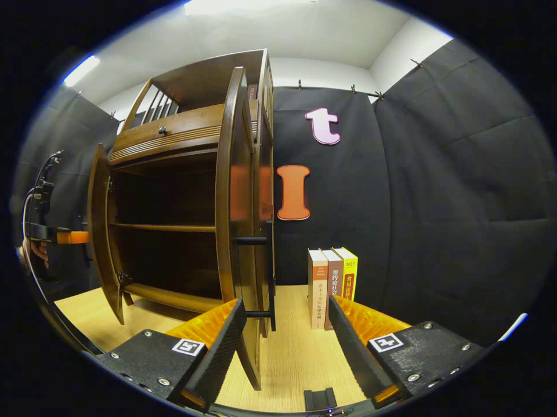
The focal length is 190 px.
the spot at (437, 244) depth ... 24.3 inches
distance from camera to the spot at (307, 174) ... 36.1 inches
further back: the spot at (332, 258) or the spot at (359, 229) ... The spot at (359, 229)
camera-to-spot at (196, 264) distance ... 29.4 inches
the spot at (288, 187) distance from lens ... 36.0 inches
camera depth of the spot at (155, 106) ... 29.2 inches
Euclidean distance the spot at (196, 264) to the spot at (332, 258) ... 23.7 inches
